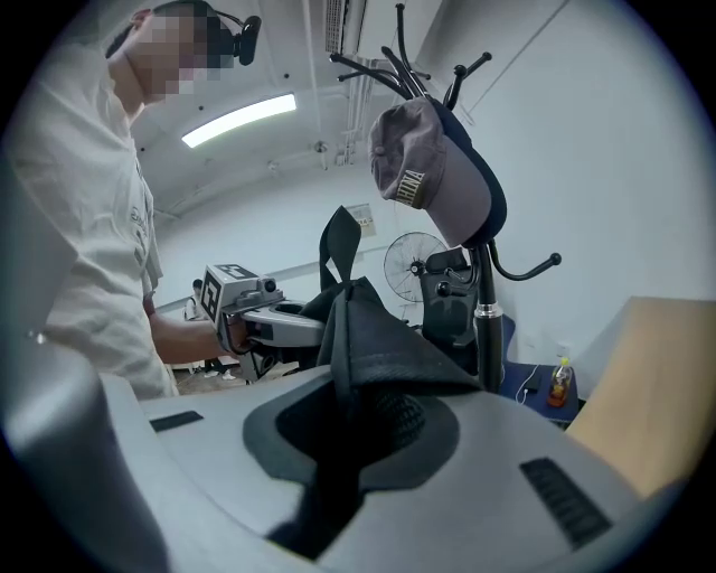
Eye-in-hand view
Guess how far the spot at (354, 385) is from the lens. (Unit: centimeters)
7.6 centimeters.
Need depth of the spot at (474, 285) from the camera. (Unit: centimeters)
25.4 centimeters.
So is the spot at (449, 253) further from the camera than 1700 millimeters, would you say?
No.
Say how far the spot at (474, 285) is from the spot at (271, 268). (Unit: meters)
2.649 meters.
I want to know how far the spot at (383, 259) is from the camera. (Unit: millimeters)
2652 millimeters.
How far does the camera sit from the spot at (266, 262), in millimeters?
2375 millimeters.
